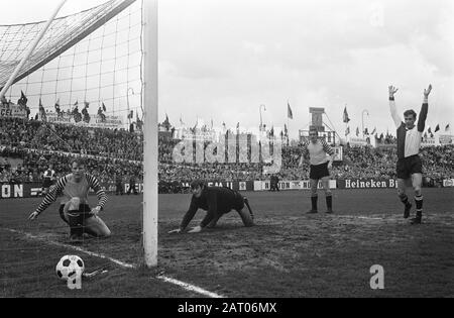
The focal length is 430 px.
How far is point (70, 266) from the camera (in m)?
4.55
